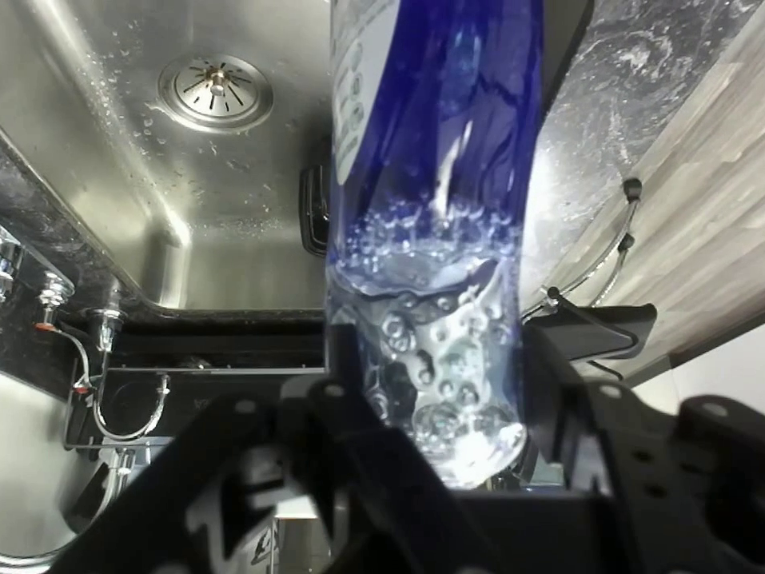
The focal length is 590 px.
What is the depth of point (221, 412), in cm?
11.5
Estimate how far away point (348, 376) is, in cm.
13.4
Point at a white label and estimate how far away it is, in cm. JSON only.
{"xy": [371, 37], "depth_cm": 15.6}
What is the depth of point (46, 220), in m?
0.544
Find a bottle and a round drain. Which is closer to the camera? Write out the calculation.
Bottle: pixel (435, 58), depth ≈ 14.8 cm
Round drain: pixel (215, 90), depth ≈ 59.7 cm
Depths: 14.8 < 59.7
Answer: bottle
